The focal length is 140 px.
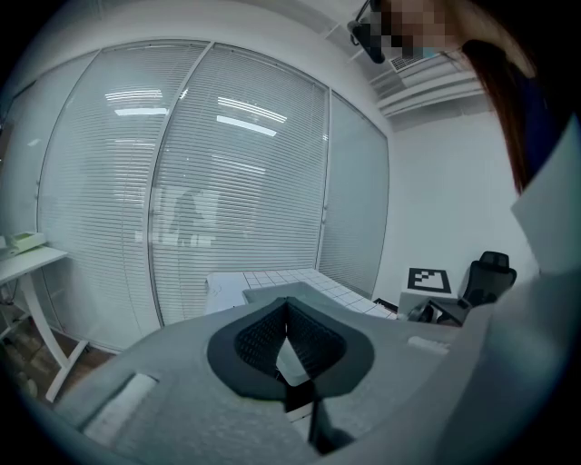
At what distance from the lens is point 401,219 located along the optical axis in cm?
138.0

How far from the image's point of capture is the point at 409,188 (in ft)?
4.303

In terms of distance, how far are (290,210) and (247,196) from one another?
0.279m

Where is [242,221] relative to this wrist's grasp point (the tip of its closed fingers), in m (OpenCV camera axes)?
(-0.270, -0.111, 0.635)

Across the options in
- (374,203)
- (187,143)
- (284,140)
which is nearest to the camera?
(187,143)

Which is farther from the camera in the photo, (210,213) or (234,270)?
(234,270)

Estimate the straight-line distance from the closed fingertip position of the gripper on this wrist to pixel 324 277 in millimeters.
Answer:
696

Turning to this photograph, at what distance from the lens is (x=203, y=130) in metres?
0.583

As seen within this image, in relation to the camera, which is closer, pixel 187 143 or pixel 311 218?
pixel 187 143

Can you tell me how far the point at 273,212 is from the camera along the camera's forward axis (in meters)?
0.822

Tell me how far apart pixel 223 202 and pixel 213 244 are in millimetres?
233

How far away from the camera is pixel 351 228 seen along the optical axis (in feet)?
3.792

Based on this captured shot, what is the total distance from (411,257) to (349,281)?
856 millimetres

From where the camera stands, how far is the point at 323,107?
90.6 cm

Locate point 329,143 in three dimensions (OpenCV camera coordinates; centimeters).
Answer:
(31.2, -69.7, 95.0)

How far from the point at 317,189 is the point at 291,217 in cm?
28.8

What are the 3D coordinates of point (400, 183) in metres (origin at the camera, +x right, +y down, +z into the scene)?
(1.401, -0.610, 1.397)

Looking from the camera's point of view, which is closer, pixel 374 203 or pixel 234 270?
pixel 234 270

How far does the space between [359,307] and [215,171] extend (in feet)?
3.001

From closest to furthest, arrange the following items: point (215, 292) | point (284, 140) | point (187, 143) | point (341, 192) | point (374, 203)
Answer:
1. point (215, 292)
2. point (187, 143)
3. point (284, 140)
4. point (341, 192)
5. point (374, 203)

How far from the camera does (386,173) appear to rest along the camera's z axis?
1.398 meters

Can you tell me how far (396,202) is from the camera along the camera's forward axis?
143.5 cm

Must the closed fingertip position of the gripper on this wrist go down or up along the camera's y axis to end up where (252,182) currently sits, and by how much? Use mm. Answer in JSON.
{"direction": "up", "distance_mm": 335}

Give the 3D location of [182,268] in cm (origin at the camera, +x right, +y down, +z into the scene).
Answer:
(-58.1, 20.1, 61.8)

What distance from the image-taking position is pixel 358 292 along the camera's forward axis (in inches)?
53.45

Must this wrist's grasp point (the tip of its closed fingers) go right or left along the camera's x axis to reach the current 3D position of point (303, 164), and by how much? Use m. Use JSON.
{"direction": "right", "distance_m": 0.089}

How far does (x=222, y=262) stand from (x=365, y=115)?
1.958 meters
